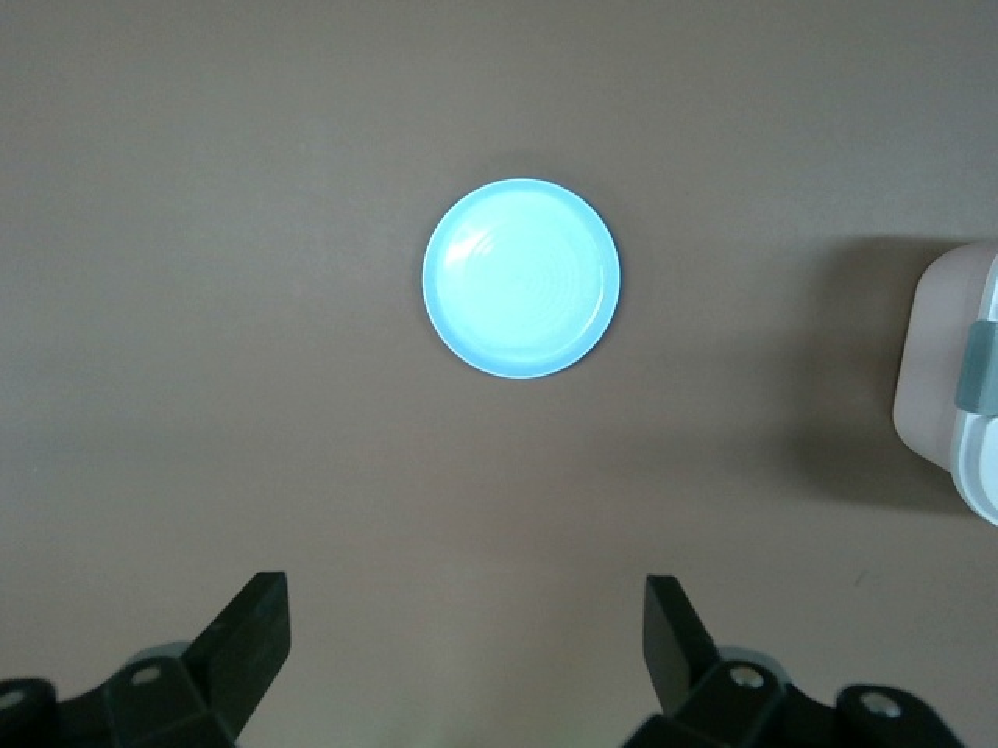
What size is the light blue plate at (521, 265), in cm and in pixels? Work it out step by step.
Actual span: about 18.5 cm
Edges: (521, 179), (521, 377)
Span in pixels = 377 - 179 = 198 px
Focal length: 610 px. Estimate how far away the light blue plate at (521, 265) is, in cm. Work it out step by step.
Depth = focal length * actual span / span in pixels = 610 * 18.5 / 198 = 57.0 cm
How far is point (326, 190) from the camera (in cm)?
58.6
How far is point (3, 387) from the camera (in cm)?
64.7
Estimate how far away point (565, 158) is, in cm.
56.4
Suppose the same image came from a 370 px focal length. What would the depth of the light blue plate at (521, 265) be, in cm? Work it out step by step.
Depth = focal length * actual span / span in pixels = 370 * 18.5 / 198 = 34.6 cm
